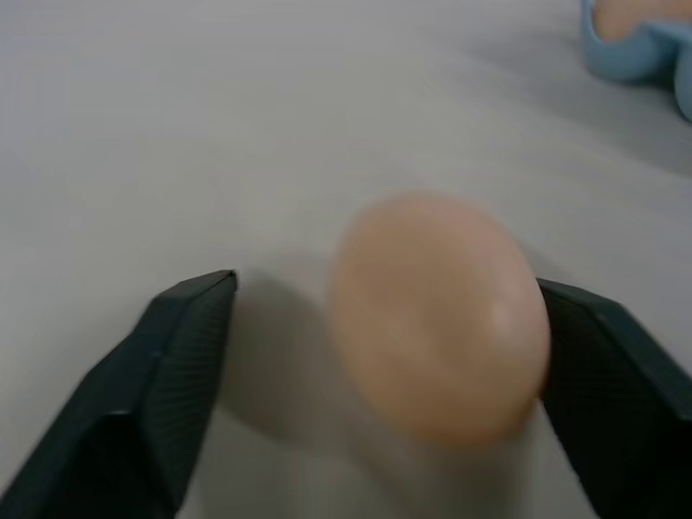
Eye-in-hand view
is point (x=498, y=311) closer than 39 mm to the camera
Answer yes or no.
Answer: no
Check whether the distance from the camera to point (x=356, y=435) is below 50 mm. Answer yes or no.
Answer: no
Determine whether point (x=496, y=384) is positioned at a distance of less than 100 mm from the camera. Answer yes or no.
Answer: yes
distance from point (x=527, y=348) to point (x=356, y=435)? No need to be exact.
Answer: 37 mm
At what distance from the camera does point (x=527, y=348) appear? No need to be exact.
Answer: 70 mm
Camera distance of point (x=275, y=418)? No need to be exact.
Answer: 85 mm
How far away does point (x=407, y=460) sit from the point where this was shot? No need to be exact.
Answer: 81 mm
